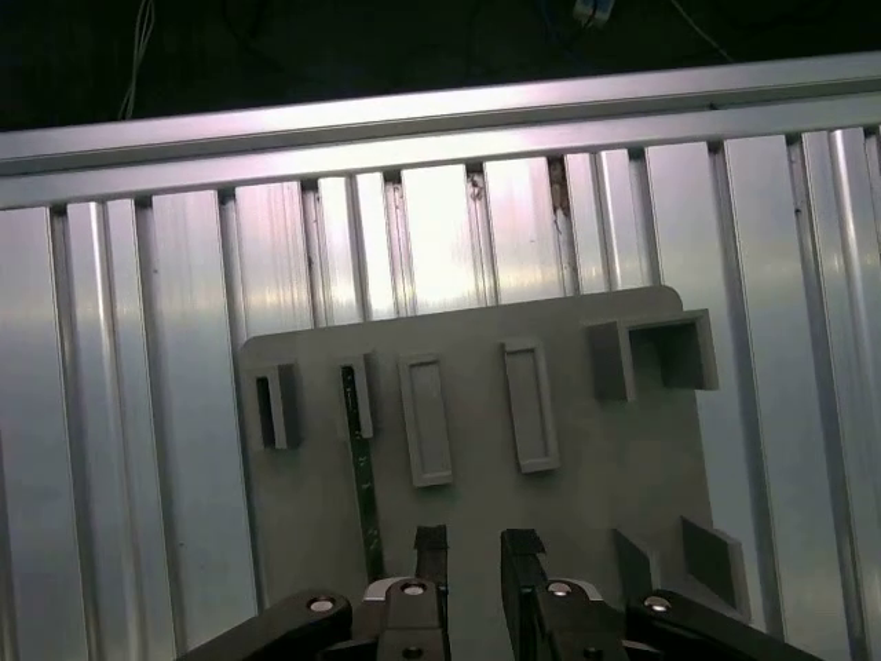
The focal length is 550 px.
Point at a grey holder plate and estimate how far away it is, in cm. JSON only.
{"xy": [487, 426], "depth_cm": 24.8}
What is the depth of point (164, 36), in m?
1.061
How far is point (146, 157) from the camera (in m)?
0.266
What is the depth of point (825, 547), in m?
0.259
